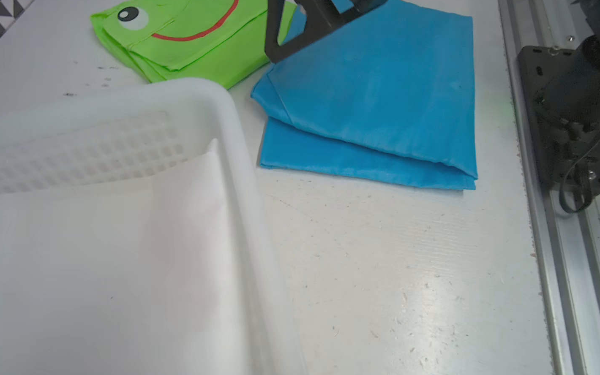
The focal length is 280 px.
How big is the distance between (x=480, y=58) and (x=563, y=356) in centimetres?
32.4

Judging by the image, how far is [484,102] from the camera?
366mm

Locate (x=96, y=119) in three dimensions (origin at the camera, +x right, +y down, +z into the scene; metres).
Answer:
(-0.165, -0.051, 0.219)

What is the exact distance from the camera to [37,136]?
215 mm

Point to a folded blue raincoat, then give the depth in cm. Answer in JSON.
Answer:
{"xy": [380, 98], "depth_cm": 33.7}

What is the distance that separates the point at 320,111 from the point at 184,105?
0.468 ft

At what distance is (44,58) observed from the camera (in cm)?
36.7

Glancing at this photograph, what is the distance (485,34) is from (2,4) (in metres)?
0.680

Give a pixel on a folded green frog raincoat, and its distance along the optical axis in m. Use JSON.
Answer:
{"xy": [187, 42], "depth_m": 0.362}

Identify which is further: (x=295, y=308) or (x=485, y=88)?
(x=485, y=88)

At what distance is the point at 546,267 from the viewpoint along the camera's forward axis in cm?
27.3

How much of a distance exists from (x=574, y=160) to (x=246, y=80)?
349 millimetres

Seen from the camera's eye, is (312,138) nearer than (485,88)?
Yes

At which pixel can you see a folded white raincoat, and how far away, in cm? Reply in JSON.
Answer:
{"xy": [51, 283], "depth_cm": 22.3}

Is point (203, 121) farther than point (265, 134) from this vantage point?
No

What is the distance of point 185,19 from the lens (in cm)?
38.1

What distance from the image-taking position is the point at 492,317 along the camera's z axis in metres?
0.247

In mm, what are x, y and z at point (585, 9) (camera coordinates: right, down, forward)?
(239, -140, 281)

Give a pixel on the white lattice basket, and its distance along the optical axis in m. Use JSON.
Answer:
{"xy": [187, 90], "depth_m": 0.226}

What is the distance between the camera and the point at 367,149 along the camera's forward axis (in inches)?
12.13

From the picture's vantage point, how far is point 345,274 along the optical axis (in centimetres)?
25.3
